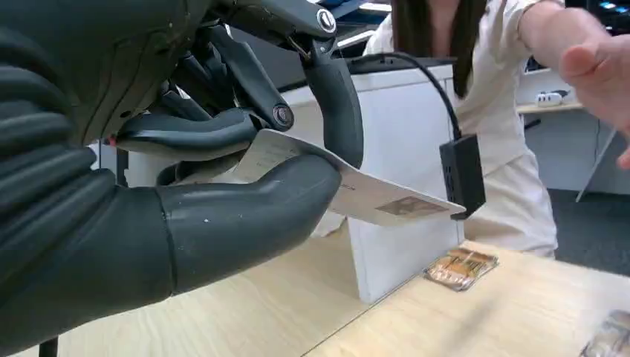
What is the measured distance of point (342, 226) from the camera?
610 millimetres

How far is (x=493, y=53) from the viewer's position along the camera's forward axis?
546mm

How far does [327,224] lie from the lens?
2.004 ft

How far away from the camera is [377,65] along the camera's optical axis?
0.339 metres

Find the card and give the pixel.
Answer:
(372, 198)

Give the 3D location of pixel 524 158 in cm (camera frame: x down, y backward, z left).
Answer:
(-5.3, -66.0, -41.8)

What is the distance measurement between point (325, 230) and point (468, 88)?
375 mm

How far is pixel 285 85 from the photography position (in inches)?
14.83

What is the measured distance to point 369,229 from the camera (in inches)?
13.83

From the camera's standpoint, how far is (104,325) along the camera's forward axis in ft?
1.337

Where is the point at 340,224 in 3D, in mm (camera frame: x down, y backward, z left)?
(78, -617, -34)

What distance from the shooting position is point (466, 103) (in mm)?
607
